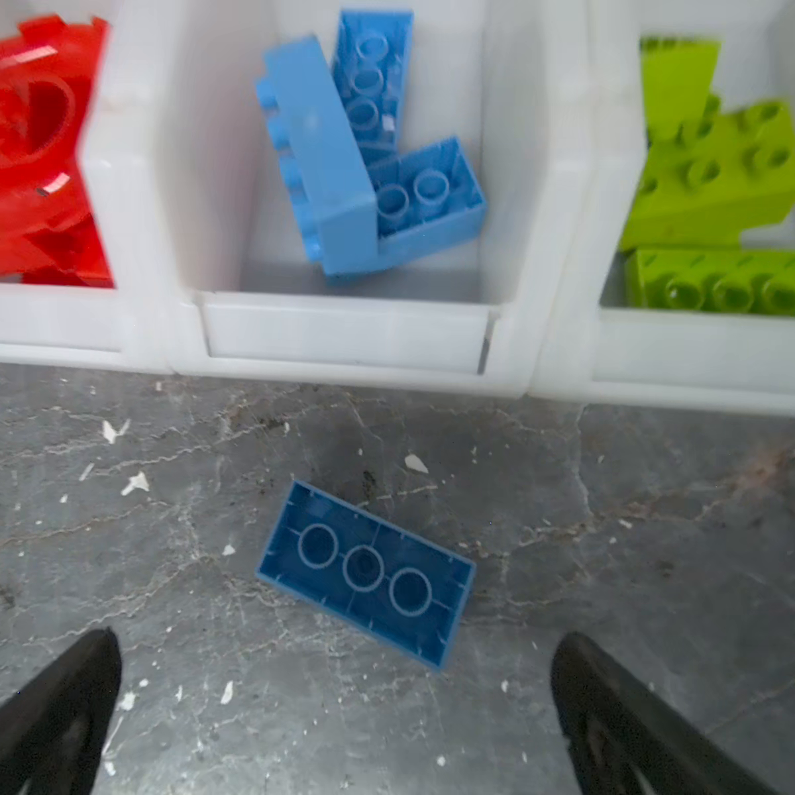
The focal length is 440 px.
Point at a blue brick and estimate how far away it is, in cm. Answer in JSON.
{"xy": [341, 558], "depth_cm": 14.4}
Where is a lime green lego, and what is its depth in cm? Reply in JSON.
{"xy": [703, 279], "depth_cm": 15.9}
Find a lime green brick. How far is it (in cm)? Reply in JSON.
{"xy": [677, 61], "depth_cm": 12.7}
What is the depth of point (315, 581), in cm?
14.3
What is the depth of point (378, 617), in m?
0.140
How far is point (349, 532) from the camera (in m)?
0.147
